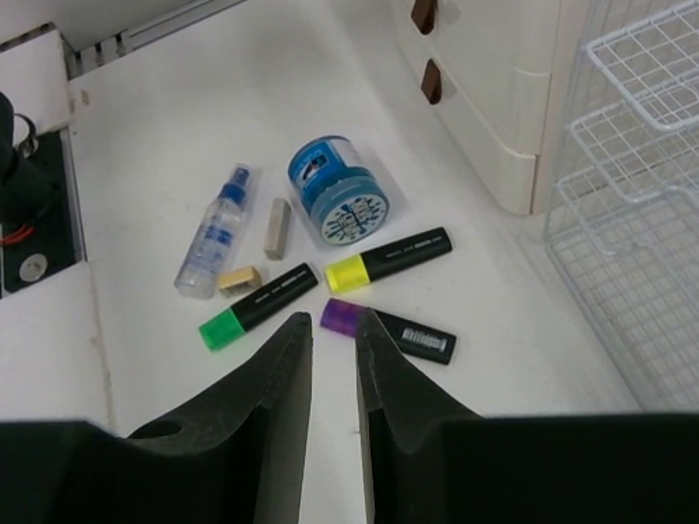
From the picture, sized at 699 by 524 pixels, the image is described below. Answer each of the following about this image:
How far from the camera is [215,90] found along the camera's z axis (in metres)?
0.612

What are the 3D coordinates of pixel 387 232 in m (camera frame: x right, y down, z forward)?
(0.033, -0.025, 0.476)

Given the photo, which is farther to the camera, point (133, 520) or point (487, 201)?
point (487, 201)

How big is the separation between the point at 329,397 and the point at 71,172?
391mm

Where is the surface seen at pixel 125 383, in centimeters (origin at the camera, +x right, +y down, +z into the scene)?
(-18.7, 10.1, 46.1)

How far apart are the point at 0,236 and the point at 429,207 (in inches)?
17.46

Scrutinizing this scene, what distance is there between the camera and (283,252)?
1.588 ft

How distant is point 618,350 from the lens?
39.0 centimetres

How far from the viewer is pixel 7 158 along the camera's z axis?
1.638 ft

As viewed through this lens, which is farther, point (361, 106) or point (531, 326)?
point (361, 106)

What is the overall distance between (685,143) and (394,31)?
0.314 meters

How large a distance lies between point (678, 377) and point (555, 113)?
198 mm

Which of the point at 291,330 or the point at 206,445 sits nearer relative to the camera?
the point at 206,445

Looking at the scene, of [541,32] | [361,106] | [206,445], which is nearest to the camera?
[206,445]

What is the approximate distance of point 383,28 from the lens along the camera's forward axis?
0.601m

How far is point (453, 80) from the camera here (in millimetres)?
436

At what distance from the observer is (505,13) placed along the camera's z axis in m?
0.309

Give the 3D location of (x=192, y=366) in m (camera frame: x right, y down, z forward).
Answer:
(-0.129, 0.086, 0.455)

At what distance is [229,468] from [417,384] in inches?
1.78

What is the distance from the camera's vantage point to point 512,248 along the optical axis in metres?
0.446

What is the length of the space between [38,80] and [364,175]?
50.0cm

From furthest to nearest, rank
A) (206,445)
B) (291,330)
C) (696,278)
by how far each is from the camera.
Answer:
1. (696,278)
2. (291,330)
3. (206,445)

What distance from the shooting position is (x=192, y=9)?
28.63 inches
